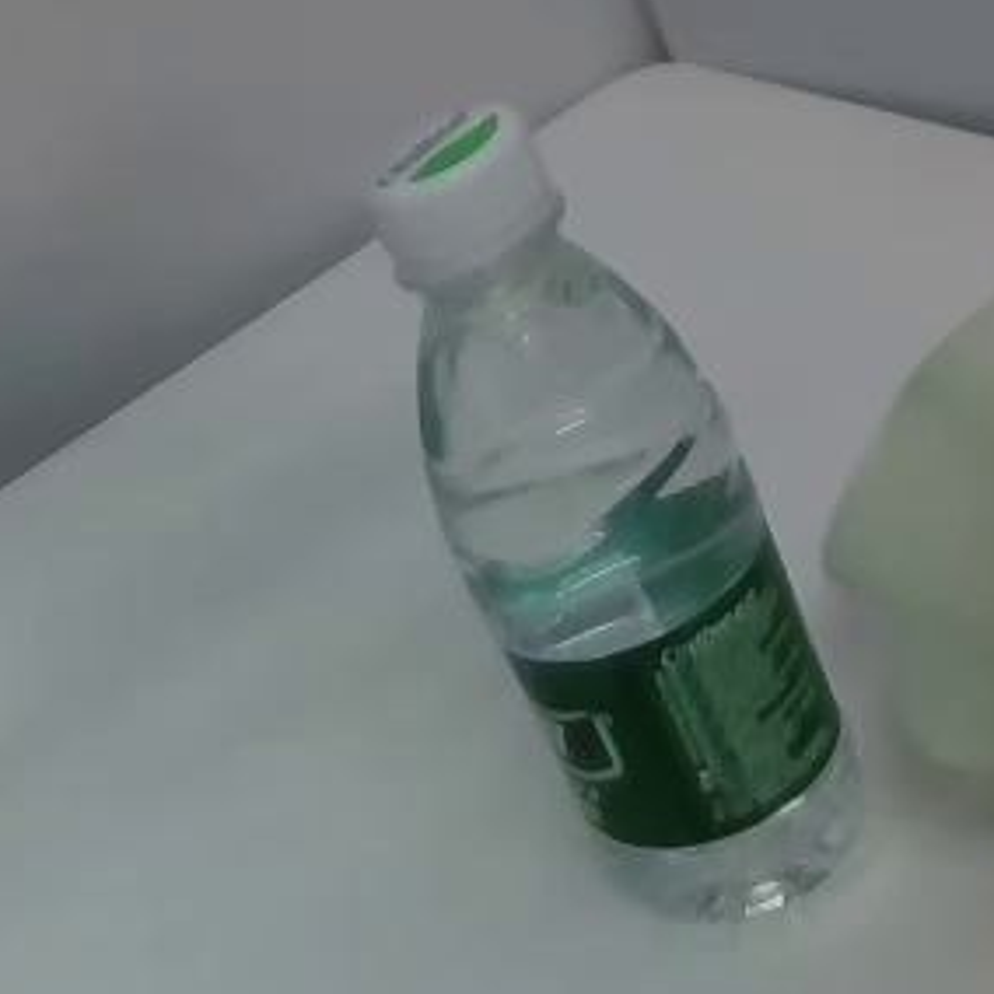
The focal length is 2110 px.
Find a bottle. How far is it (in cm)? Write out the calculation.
Location: (589, 477)
Edge pixels: (465, 574), (741, 461)
Size in pixels = √((741 - 465)² + (574 - 461)²) = 298 px
Actual size ≈ 5.7 cm
Depth = focal length · actual size / size in pixels = 2110 · 5.7 / 298 = 40.4 cm
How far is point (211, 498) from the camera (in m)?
0.726
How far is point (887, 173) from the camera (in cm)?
68.3
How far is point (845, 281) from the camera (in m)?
0.646
